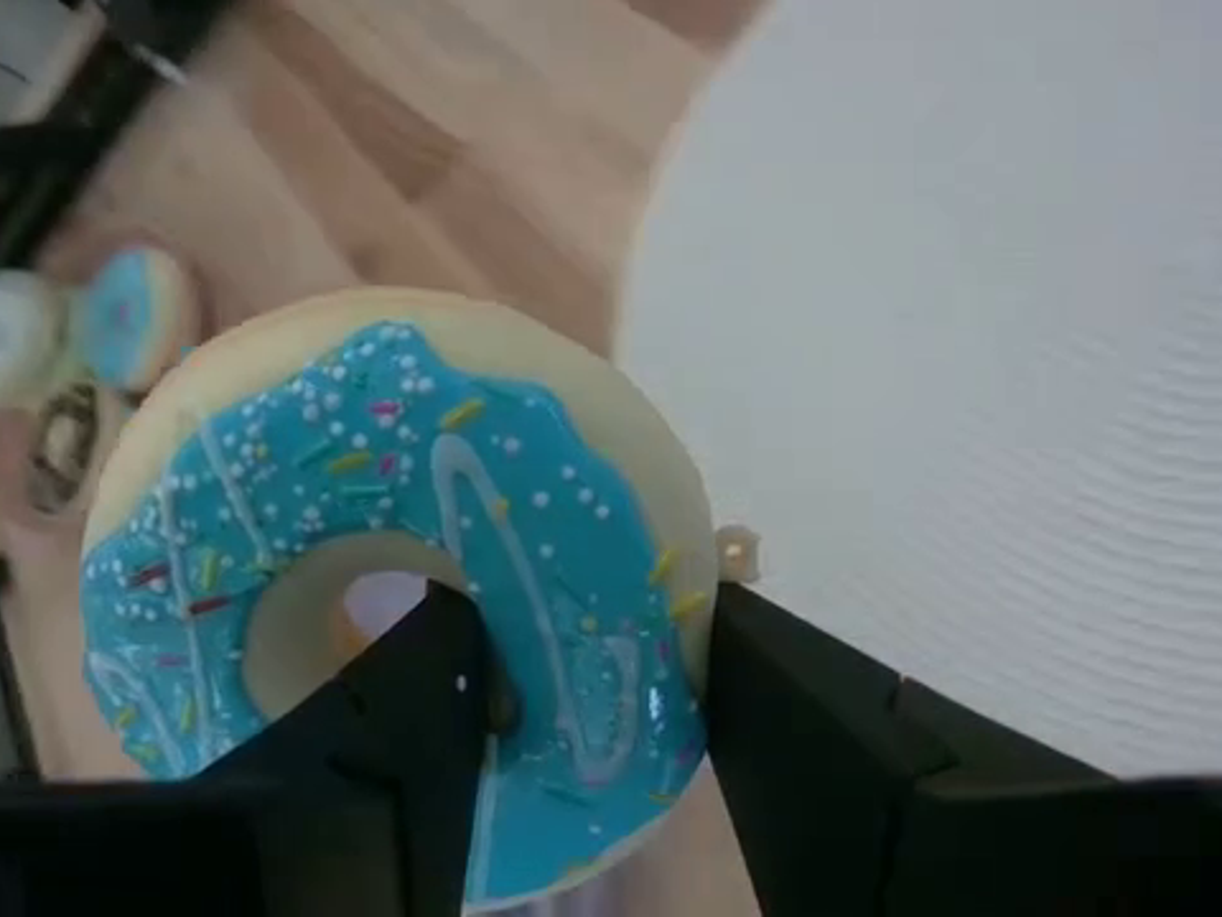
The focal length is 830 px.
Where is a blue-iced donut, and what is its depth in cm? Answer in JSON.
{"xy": [390, 431], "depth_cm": 8.3}
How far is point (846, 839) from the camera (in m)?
0.067
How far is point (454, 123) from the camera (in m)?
0.404
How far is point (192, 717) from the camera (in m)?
0.097
